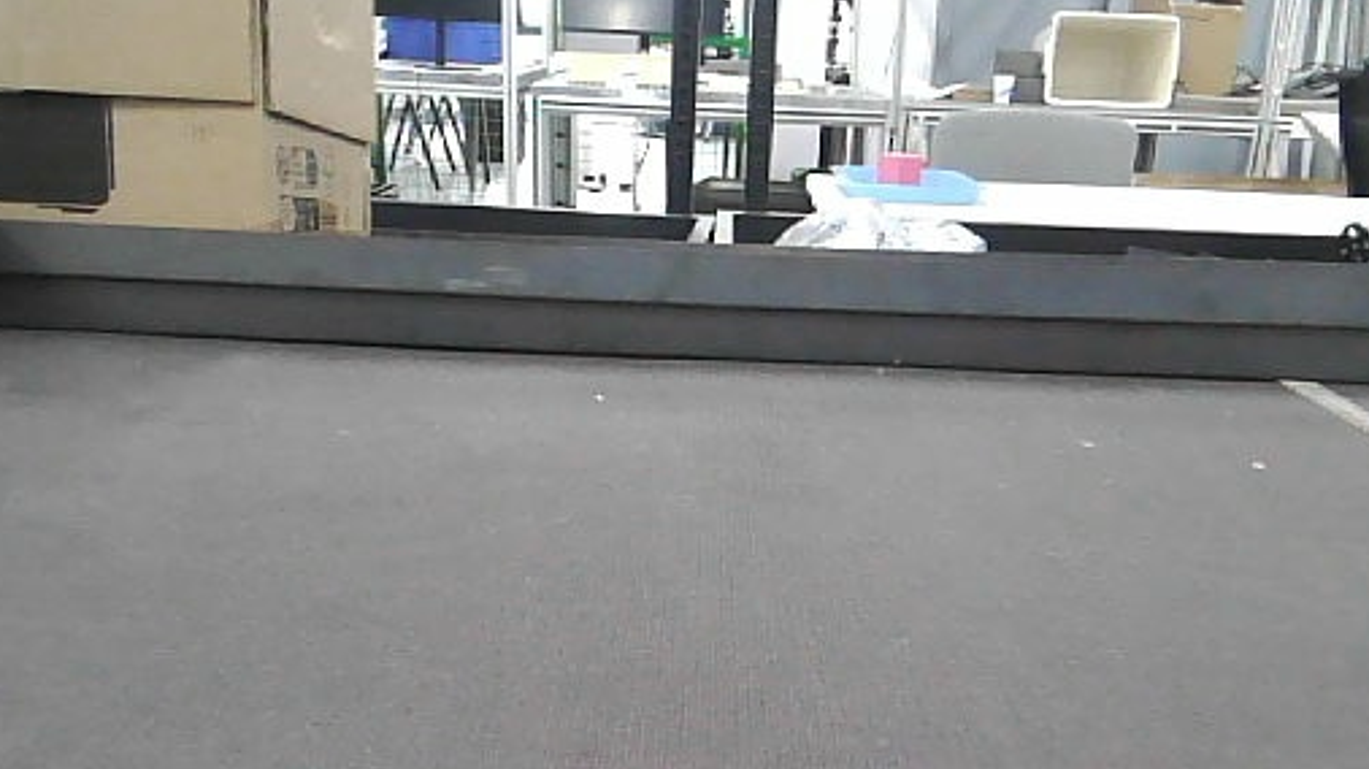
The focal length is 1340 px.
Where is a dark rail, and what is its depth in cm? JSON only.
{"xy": [718, 296], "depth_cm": 93.2}
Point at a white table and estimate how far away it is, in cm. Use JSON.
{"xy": [1151, 204], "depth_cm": 216.6}
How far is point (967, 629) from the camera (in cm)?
55.3
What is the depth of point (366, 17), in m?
1.096
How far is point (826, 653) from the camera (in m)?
0.527
